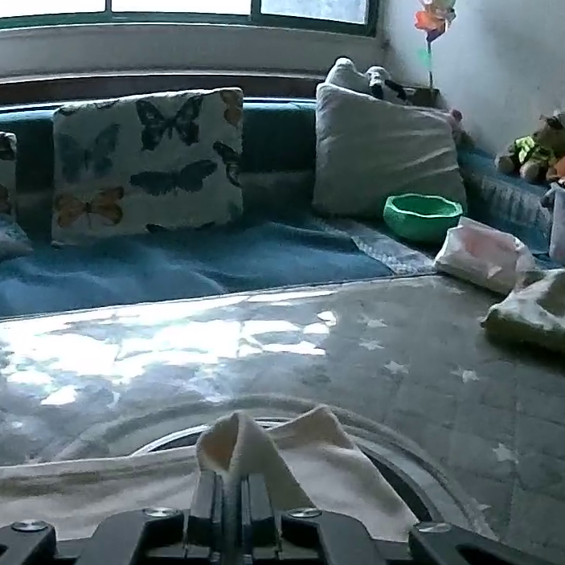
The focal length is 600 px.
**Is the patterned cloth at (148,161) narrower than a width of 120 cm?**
Yes

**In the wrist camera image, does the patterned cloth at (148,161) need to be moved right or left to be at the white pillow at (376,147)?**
right

